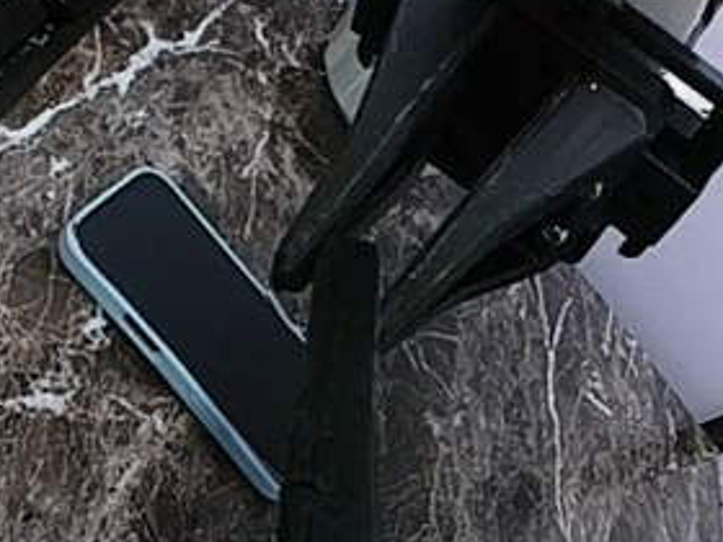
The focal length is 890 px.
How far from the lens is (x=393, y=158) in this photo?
19.2 centimetres

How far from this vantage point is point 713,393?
0.892 metres

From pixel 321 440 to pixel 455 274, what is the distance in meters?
0.072

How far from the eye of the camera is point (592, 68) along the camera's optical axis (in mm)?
191

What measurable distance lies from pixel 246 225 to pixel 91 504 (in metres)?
0.178

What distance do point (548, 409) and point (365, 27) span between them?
418mm

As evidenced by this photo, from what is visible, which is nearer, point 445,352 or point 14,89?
point 14,89

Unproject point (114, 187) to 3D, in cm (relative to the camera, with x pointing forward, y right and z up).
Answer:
(36.6, -10.5, 3.7)

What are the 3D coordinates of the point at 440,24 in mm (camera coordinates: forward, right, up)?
(192, 18, 55)

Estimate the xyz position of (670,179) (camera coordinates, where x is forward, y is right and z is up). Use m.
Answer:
(0.207, 0.075, 0.023)

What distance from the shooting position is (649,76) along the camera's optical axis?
190 millimetres

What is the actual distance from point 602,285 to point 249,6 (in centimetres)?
46.0

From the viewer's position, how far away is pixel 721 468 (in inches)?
34.92

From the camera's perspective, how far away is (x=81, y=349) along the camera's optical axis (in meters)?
0.331

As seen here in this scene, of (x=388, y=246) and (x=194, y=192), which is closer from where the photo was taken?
(x=194, y=192)

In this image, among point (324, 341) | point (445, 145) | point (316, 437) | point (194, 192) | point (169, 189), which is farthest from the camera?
point (194, 192)

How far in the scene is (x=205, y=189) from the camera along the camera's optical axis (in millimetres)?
429

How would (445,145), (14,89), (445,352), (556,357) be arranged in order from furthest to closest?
(556,357) → (445,352) → (14,89) → (445,145)

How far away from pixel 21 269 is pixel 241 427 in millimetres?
111

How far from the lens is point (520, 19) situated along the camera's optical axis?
0.194 m

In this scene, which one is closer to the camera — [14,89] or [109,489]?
[109,489]

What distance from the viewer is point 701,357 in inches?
34.09

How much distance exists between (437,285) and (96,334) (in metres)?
0.203
